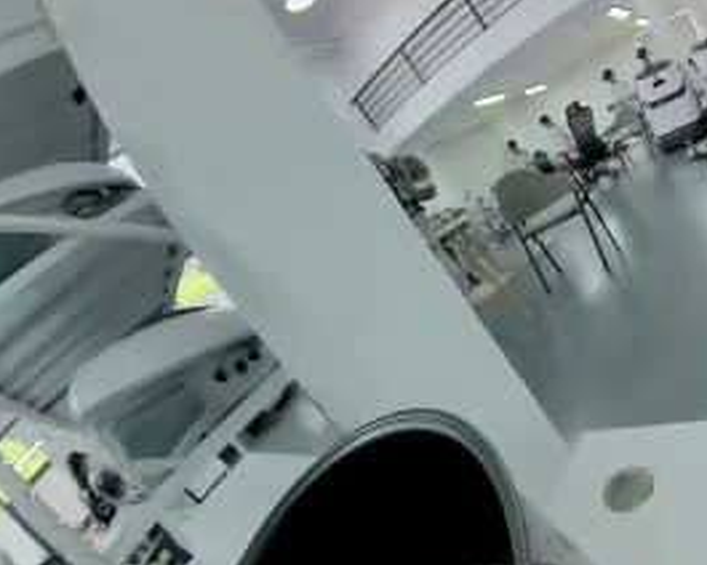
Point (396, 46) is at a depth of 618 cm.
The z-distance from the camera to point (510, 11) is 481 cm.
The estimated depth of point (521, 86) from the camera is 517 cm.
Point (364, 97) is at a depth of 702 cm.
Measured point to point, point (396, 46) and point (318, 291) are 669 cm apart.
